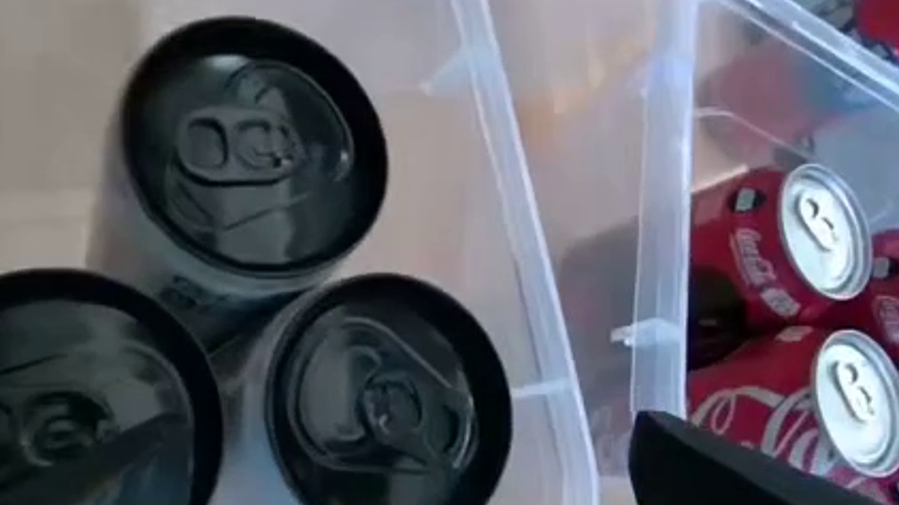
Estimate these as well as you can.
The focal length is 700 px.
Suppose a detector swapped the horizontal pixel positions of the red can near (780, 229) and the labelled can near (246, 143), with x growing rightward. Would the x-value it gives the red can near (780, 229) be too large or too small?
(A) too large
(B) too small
(B) too small
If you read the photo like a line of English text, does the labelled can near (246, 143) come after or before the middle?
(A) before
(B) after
(A) before
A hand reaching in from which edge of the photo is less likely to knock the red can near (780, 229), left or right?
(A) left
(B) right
(A) left
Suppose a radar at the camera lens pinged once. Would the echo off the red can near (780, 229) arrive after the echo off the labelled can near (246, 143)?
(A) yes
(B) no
(A) yes
